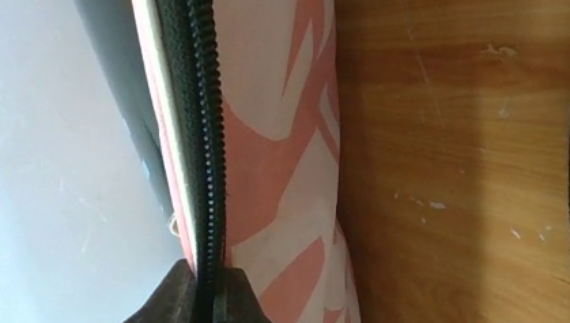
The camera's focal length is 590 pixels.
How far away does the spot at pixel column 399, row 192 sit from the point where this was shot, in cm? 25.1 centimeters
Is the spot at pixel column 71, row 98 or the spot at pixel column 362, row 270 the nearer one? The spot at pixel column 362, row 270
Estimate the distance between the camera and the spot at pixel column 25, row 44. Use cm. 64.4 centimeters
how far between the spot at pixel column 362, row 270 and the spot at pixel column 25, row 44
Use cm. 51.3 centimeters
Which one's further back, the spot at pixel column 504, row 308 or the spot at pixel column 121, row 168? The spot at pixel column 121, row 168
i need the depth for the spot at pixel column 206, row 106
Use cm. 11.0 centimeters
